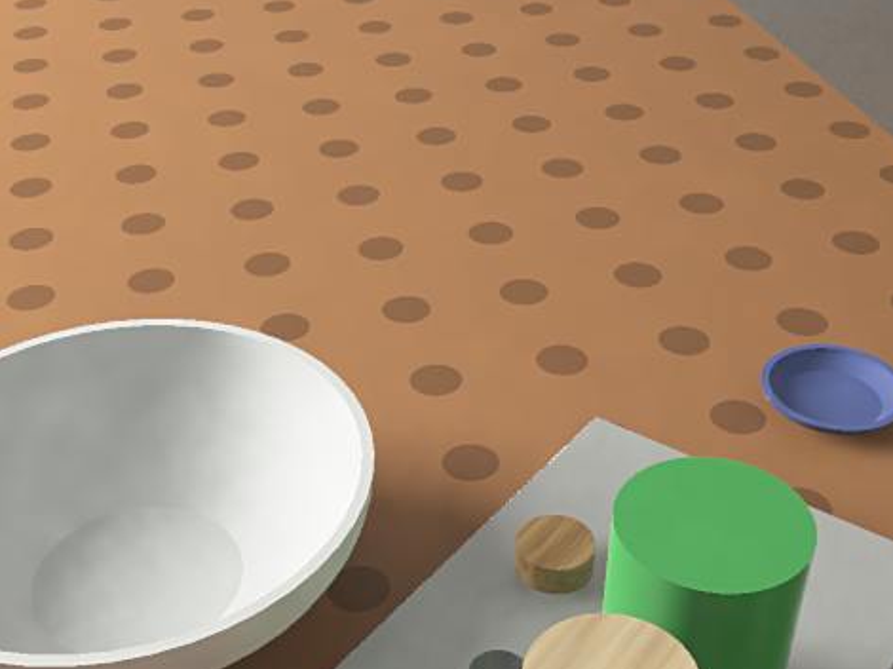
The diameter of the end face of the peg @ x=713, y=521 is 0.047 m.
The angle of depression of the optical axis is 35°.
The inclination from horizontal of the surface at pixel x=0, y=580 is 30°.
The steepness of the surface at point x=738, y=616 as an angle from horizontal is 90°.
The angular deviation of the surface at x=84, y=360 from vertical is 15°.
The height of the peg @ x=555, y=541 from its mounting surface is 0.010 m.
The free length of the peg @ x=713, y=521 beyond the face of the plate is 0.064 m.
